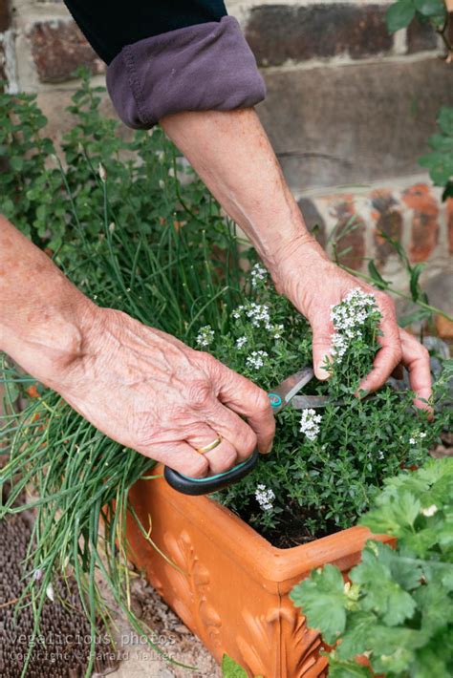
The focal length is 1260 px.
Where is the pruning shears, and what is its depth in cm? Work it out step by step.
Location: (249, 464)
Endpoints: (183, 493), (312, 376)
Apparent size = sqrt((312 - 183)**2 + (493 - 376)**2) = 174 px
Physical size ~ 15.1 cm
Distance = focal length * physical size / apparent size = 1260 * 15.1 / 174 = 109.3 cm
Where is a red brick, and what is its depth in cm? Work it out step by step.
Location: (316, 31)
Endpoints: (246, 33), (385, 30)
Apparent size = sqrt((385 - 246)**2 + (33 - 30)**2) = 139 px
Physical size ~ 18.5 cm
Distance = focal length * physical size / apparent size = 1260 * 18.5 / 139 = 167.7 cm
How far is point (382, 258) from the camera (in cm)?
178.4
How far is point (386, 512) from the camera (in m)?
0.979
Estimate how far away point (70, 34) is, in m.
1.547
